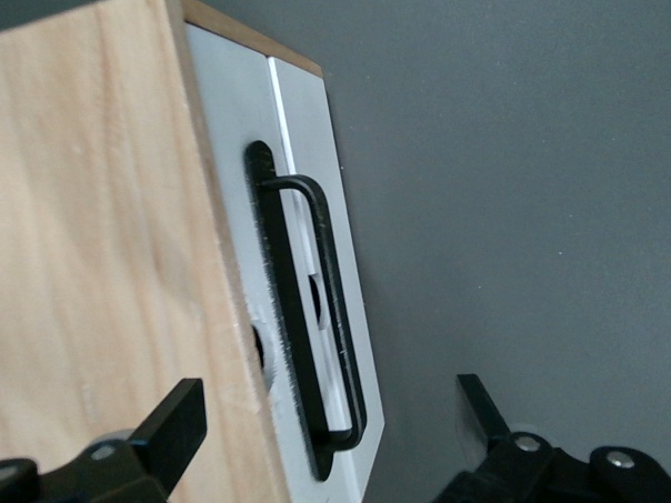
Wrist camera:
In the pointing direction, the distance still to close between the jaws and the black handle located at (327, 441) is 9.2 cm.
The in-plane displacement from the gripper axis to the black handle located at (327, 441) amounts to 0.9 cm left and 6.8 cm down.
